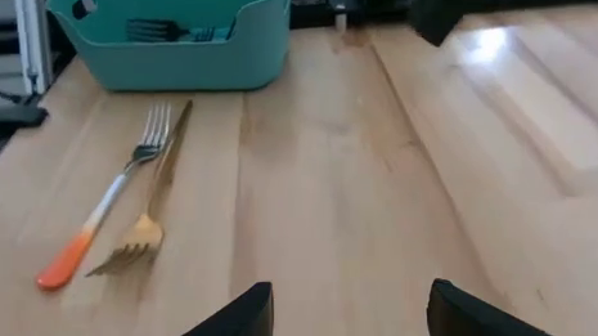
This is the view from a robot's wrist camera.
**If the gold fork seen at (158, 184) were slid sideways to the nearer side edge of the photo, which edge would it reach, right or left?**
left

**Nudging the gold fork seen at (158, 184) sideways with fingers on its right side in the camera's view: away from the gripper or toward the gripper?**
away from the gripper

